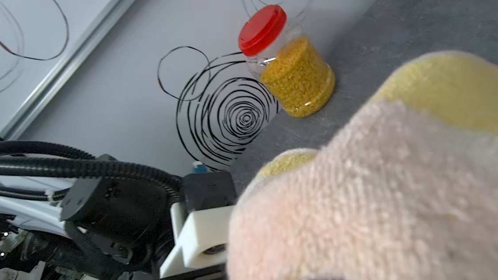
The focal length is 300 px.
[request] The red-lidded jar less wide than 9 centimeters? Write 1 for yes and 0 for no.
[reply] 0
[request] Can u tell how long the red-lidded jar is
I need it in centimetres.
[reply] about 21.9 centimeters
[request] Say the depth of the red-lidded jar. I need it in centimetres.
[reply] about 58.4 centimeters
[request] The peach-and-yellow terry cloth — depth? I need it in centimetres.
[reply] about 5.3 centimeters
